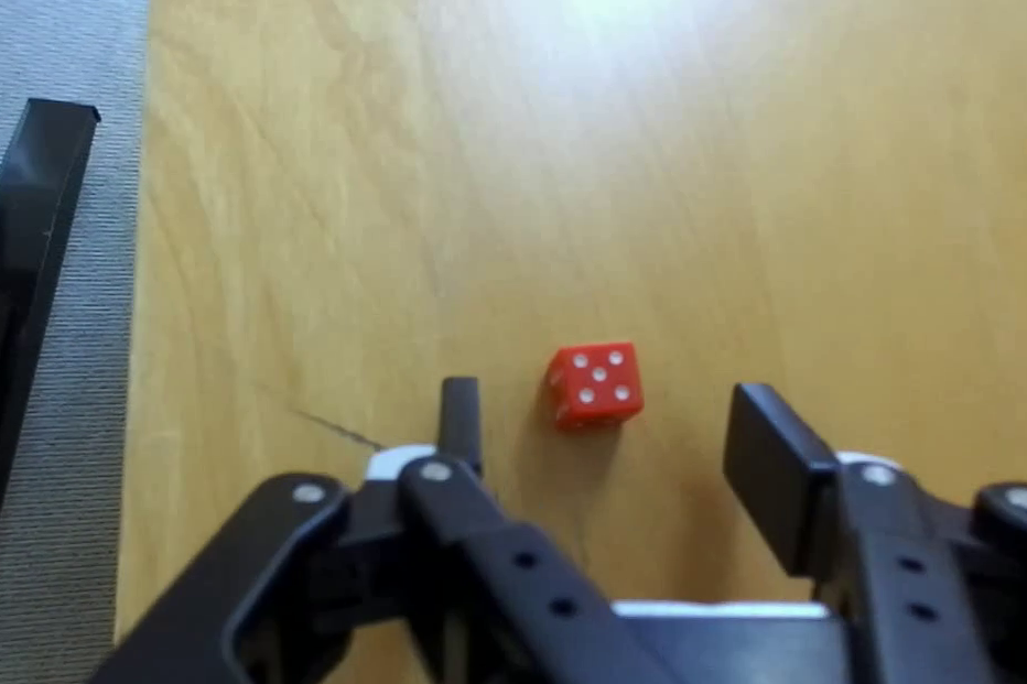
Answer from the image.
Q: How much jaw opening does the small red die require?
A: 18 millimeters
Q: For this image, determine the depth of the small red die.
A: 170 millimeters
